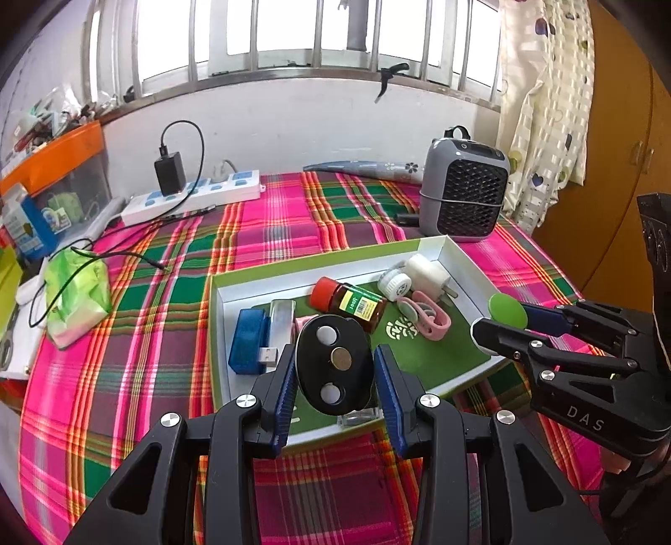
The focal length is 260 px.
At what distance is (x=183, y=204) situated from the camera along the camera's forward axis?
0.344 meters

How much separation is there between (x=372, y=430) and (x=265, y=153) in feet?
1.916

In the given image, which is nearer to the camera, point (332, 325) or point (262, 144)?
point (332, 325)

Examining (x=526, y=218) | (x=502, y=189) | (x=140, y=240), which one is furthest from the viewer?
(x=526, y=218)

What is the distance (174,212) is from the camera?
0.345 m

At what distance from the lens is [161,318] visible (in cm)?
20.5

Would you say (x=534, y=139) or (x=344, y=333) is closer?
(x=344, y=333)

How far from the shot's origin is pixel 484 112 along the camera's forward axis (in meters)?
0.556

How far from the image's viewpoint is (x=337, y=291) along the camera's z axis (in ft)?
0.653

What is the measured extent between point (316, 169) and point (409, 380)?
0.465 meters

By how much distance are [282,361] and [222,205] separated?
34.4 centimetres

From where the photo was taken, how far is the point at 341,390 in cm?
10.3

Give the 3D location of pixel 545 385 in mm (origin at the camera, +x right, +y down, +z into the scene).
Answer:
(89, 43, 75)

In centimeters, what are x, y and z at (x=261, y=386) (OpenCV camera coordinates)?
(-2.6, 3.7, 8.7)

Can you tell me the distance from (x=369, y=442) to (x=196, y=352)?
15.0 cm

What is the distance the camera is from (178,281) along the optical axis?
9.48 inches

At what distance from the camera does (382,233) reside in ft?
1.026

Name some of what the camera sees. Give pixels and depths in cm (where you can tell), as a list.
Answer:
- pink clip [426,319]: 19.9 cm
- black oval disc [334,365]: 10.4 cm
- green packet [76,294]
- white power strip [197,197]: 34.5 cm
- green-and-white tray [470,264]: 23.2 cm
- blue USB stick [248,342]: 17.8 cm
